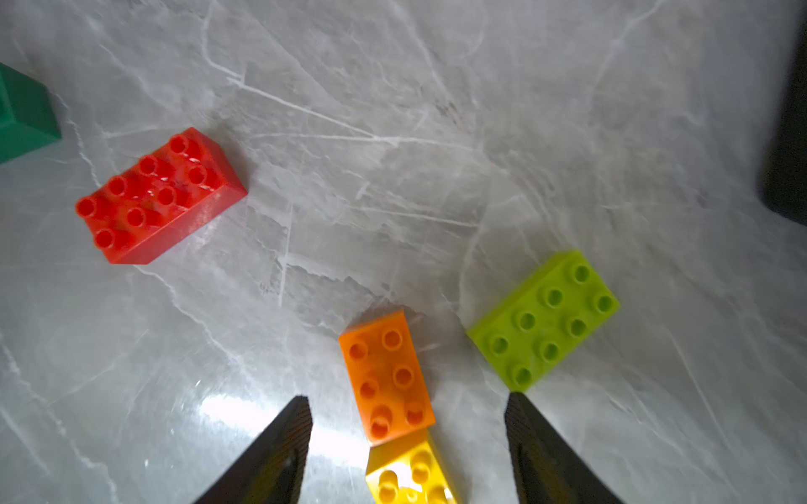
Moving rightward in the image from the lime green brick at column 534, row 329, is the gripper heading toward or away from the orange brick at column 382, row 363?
away from
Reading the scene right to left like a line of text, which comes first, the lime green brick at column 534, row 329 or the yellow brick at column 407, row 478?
the lime green brick
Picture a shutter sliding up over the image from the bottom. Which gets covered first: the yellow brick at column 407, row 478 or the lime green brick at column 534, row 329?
the yellow brick
